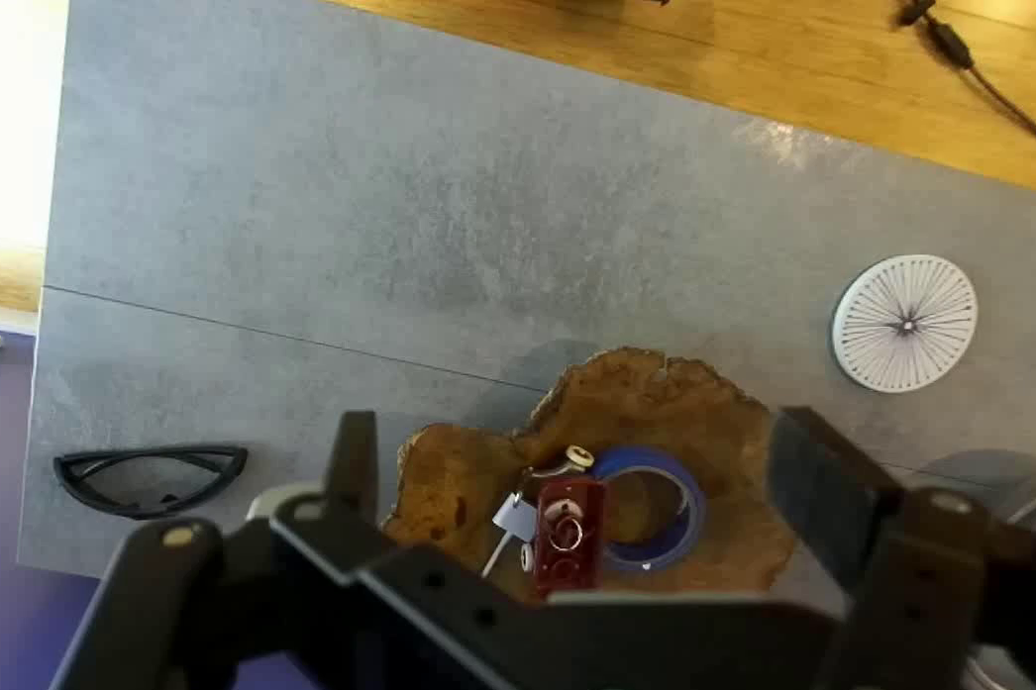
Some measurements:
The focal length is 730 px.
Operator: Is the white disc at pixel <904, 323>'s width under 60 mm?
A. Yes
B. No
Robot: B
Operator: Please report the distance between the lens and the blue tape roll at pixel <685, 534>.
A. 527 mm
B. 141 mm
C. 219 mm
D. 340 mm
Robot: A
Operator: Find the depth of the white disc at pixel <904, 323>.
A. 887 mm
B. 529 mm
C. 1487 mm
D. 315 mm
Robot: B
